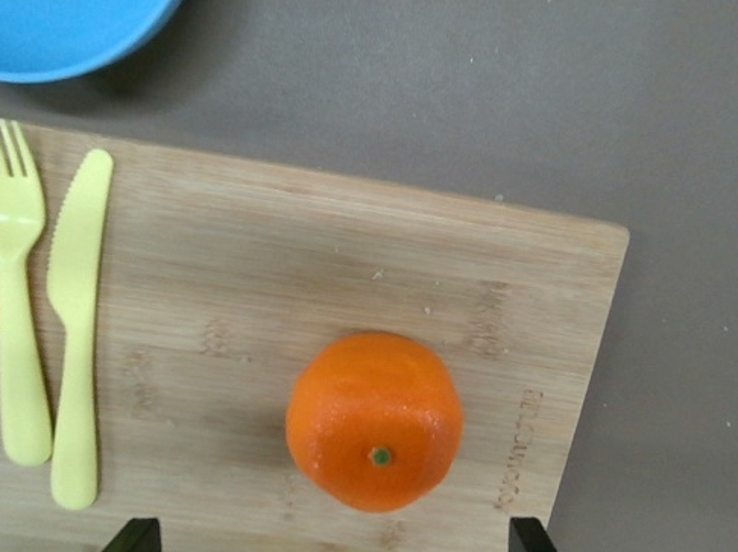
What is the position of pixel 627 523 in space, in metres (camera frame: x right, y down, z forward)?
(0.142, 0.136, 0.313)

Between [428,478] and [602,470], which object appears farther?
[602,470]

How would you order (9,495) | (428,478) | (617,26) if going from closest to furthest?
(428,478) < (617,26) < (9,495)

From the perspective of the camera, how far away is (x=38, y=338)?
267mm

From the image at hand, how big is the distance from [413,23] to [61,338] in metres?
0.21

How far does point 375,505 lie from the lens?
0.767 feet

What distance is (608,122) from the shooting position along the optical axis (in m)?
0.27

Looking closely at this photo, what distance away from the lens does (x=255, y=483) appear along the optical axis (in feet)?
0.94

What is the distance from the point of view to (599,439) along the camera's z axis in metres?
0.30

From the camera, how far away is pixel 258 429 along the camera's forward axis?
0.923 ft

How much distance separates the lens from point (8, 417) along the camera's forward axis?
270 mm

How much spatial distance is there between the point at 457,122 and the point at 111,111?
0.497ft

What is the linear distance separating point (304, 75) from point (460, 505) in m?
0.22

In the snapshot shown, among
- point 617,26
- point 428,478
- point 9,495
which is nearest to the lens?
point 428,478

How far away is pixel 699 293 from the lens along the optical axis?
286mm

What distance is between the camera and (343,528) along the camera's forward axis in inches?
11.61

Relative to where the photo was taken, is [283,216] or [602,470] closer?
[283,216]

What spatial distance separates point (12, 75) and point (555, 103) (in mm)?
214

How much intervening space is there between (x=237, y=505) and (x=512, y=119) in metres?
0.23

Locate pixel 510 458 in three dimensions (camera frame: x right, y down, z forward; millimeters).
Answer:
(71, 91, 287)

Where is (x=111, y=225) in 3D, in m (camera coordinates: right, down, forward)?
(-0.112, -0.022, 0.258)

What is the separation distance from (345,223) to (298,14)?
0.296ft

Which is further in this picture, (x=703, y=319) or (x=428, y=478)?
(x=703, y=319)
